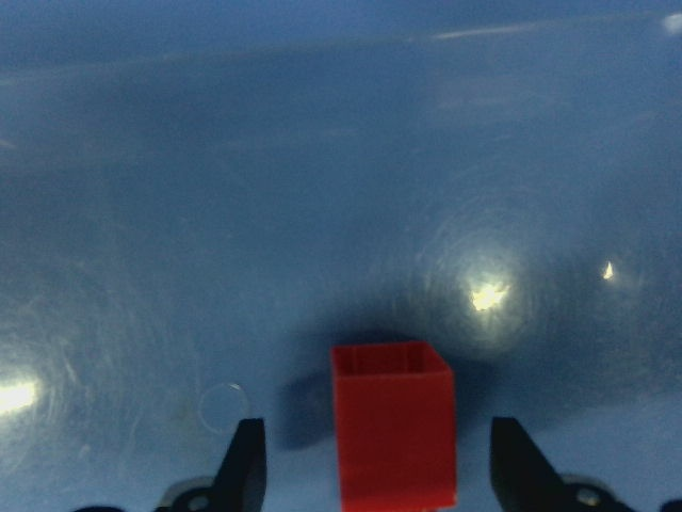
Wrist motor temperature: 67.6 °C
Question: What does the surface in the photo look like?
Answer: It is a smooth, shiny blue surface with some scuffs and reflections of lights.

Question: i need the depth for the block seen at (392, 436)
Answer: Somewhere near 12.9 cm.

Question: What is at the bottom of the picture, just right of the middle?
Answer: It is a red, box-shaped block that looks hollow or recessed at the top.

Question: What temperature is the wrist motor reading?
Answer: The wrist motor is reading 67.6 °C.

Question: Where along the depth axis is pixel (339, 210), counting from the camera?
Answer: Around 15.4 cm.

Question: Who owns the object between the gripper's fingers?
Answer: The photo can't show who owns it.

